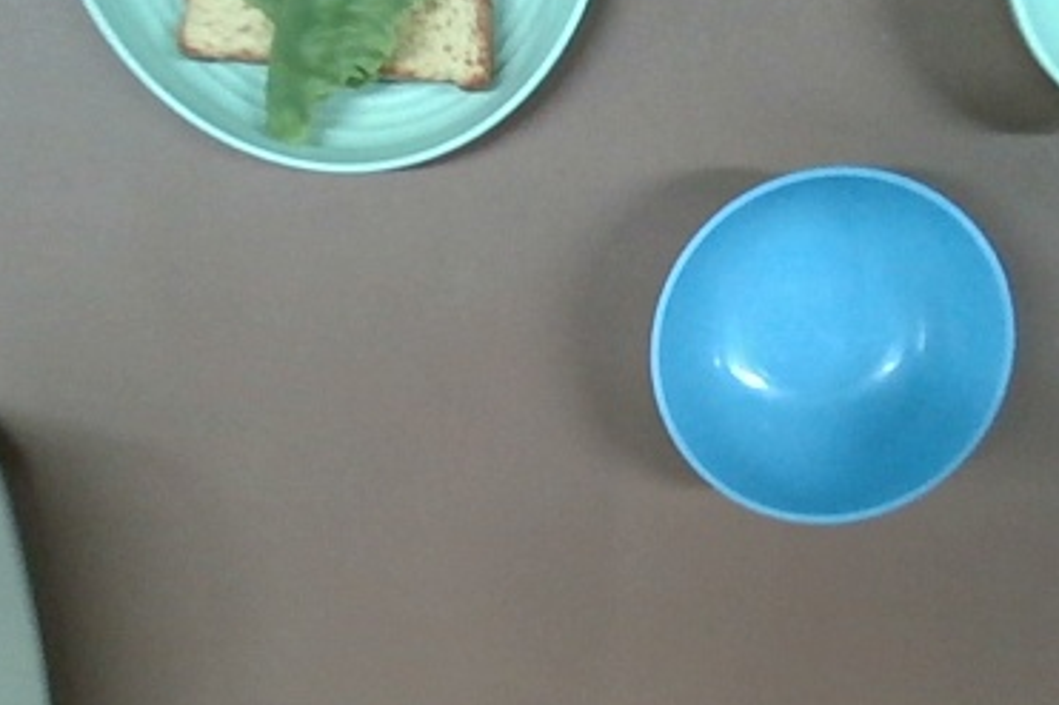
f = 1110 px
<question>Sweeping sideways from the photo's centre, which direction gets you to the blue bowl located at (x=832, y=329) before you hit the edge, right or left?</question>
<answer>right</answer>
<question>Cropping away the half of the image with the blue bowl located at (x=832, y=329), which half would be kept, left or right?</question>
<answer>left</answer>
